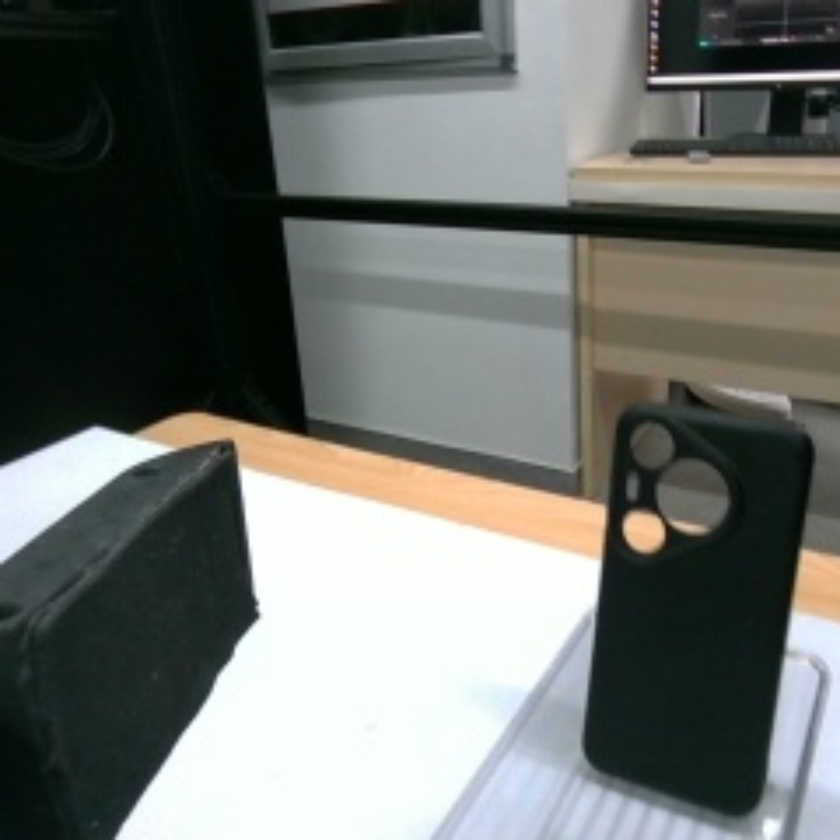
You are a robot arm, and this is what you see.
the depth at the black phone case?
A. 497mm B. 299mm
B
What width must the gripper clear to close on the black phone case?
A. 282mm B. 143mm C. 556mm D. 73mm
D
